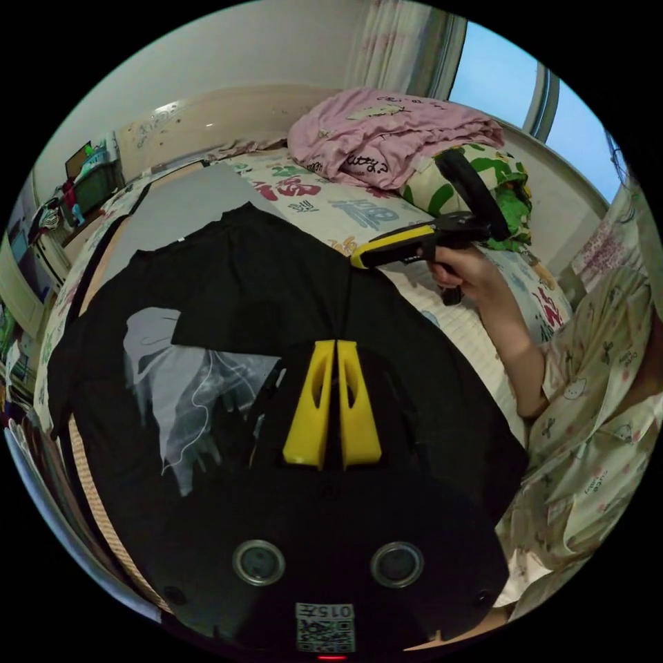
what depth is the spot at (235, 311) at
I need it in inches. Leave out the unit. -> 9.0
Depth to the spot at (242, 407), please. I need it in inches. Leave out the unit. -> 6.9
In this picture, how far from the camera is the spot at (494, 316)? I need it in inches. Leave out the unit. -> 9.7
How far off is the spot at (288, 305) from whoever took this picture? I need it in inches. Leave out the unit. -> 9.5
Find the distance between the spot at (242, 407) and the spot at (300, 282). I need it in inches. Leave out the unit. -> 6.9
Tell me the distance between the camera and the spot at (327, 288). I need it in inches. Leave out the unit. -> 10.3
